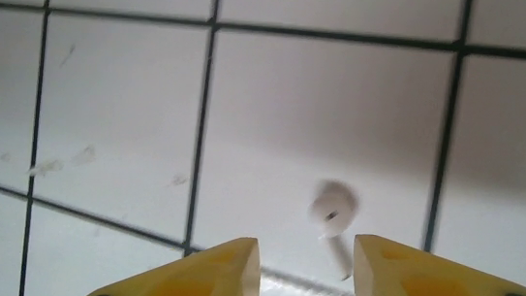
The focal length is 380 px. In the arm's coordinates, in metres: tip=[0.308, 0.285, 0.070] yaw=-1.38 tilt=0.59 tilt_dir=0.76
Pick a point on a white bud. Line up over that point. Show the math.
White bud: pixel (332, 213)
Where the gripper would land: (355, 206)
Offset right in the picture: about -0.010 m
Offset up in the picture: about -0.002 m
Picture right, in the arm's axes = (cos(yaw), sin(yaw)) = (cos(-1.38), sin(-1.38)) = (0.190, -0.982)
Picture up, in the arm's axes = (-sin(yaw), cos(yaw)) = (0.982, 0.190)
Move = offset right * picture right + offset up * picture up = -0.010 * (0.190, -0.982) + (-0.002) * (0.982, 0.190) = (-0.004, 0.009) m
Goal = tip + move = (0.308, 0.285) + (-0.004, 0.009) = (0.304, 0.294) m
Distance to move = sqrt((-0.004)^2 + 0.009^2) = 0.010 m
Lined up before the move (within 0.02 m)? 0.010 < 0.02, so yes
